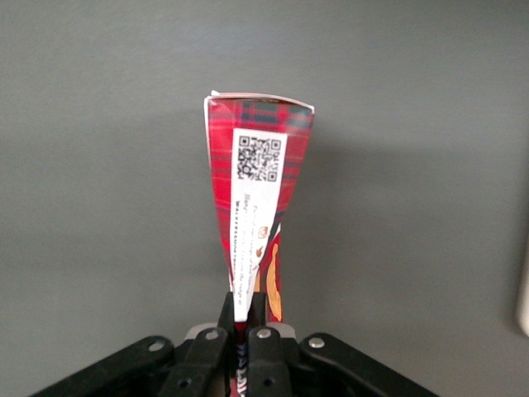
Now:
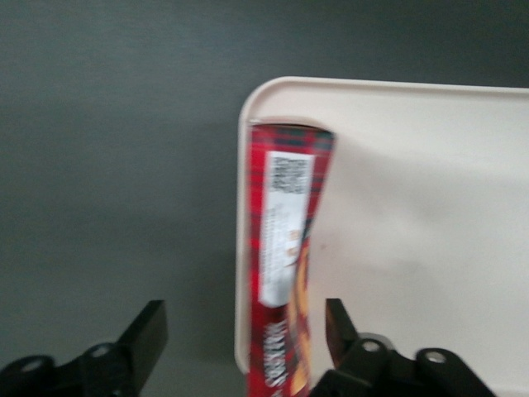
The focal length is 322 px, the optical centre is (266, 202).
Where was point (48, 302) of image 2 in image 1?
[334, 310]
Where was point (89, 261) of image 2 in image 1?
[382, 262]
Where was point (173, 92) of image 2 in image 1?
[489, 82]
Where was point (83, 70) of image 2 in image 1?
[401, 73]
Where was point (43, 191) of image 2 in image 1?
[344, 200]
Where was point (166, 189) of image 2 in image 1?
[469, 179]
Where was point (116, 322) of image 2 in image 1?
[401, 317]
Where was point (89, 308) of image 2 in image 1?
[375, 308]
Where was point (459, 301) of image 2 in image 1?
out of view
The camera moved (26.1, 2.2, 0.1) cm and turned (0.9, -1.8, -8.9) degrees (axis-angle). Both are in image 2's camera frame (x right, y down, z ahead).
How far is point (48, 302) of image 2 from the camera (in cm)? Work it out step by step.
Match in image 1: (334, 310)
Lens distortion: small
With the camera's turn undone = (334, 310) rotated by (-0.9, 1.8, 8.9) degrees = (327, 326)
Shift in x = 327 − 48 = 279 px
Pixels from centre = 327 − 266 = 61 px
Depth = (focal length × move right − pixels from centre × move ahead) ÷ shift = (322 × 26.1 − 61 × 0.1) ÷ 279 = (8404.2 − 6.1) ÷ 279 = 8398.1 ÷ 279 = 30.1 cm
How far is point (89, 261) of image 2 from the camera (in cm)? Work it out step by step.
Match in image 1: (382, 262)
Lens distortion: small
With the camera's turn undone = (382, 262) rotated by (-0.9, 1.8, 8.9) degrees = (383, 286)
Shift in x = 383 − 89 = 294 px
Pixels from centre = 383 − 266 = 117 px
Depth = (focal length × move right − pixels from centre × move ahead) ÷ shift = (322 × 26.1 − 117 × 0.1) ÷ 294 = (8404.2 − 11.7) ÷ 294 = 8392.5 ÷ 294 = 28.5 cm
